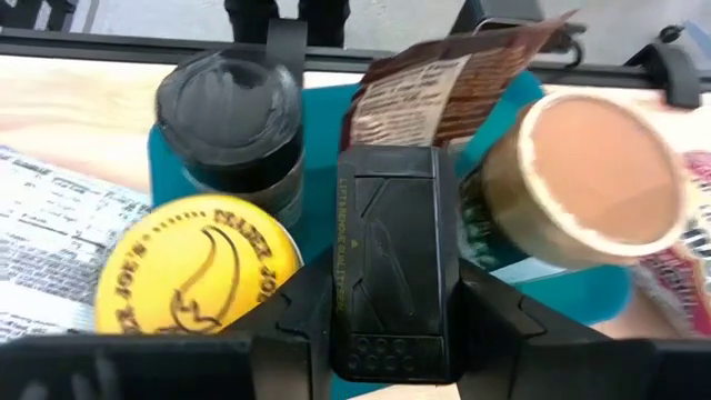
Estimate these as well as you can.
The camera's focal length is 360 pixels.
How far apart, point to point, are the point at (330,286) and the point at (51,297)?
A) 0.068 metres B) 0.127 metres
B)
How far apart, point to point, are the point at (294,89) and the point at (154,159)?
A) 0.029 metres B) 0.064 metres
B)
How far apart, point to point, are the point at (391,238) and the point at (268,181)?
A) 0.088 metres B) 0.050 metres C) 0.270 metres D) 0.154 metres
B)
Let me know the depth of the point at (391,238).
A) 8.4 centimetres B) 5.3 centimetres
A)
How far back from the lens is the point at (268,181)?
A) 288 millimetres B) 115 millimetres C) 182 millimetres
B)
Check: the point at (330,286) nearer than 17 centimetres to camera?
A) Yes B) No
A)
